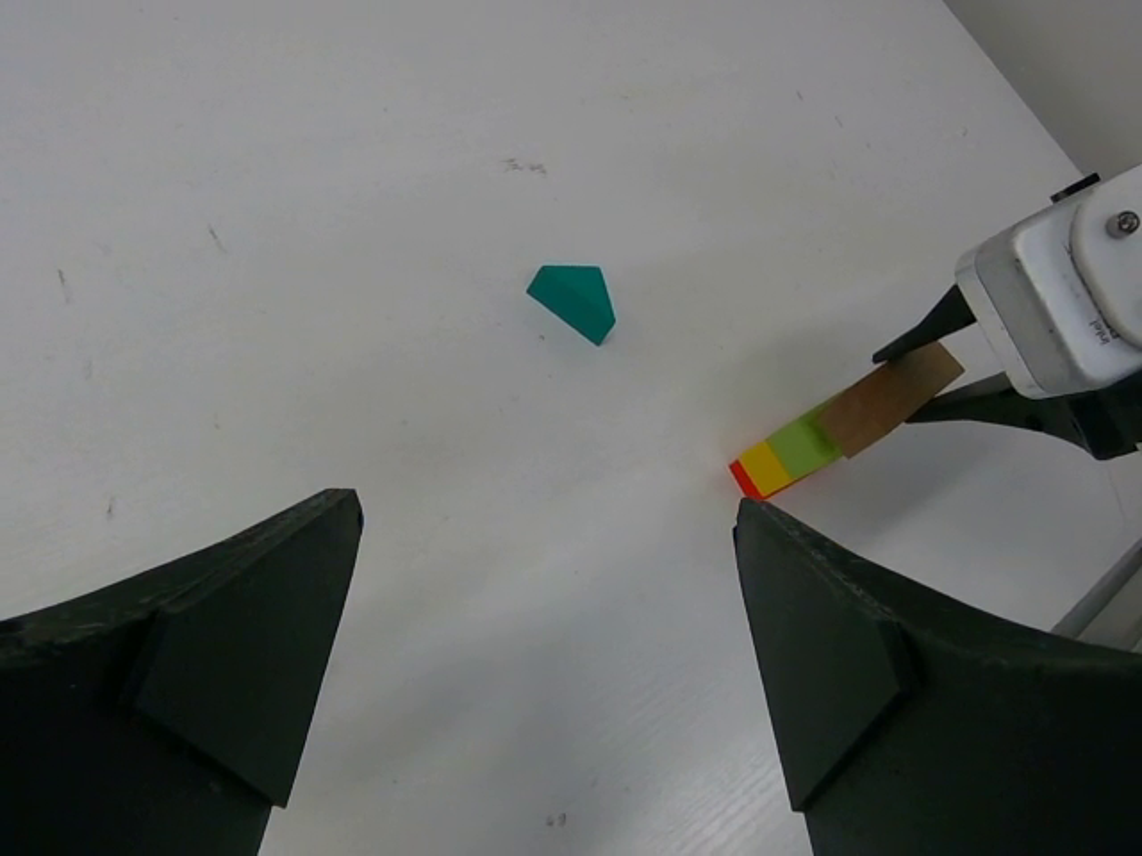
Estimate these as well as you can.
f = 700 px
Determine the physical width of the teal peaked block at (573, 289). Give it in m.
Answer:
0.045
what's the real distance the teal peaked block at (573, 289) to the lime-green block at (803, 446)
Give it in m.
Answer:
0.136
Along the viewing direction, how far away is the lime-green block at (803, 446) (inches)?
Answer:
12.7
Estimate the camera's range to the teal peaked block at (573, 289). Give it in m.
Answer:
0.354
